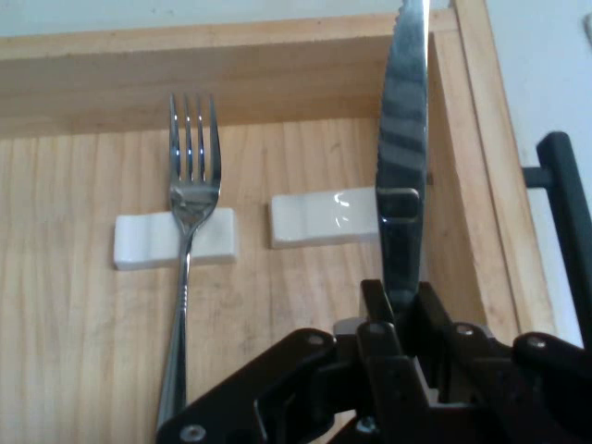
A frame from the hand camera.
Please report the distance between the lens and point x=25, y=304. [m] 0.347 metres
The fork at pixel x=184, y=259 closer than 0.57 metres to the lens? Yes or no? yes
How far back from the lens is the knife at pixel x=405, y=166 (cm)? 16.0 centimetres
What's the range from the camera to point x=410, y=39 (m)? 0.154 metres
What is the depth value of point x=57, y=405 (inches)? 12.9 inches
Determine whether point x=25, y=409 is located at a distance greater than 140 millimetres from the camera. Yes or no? yes
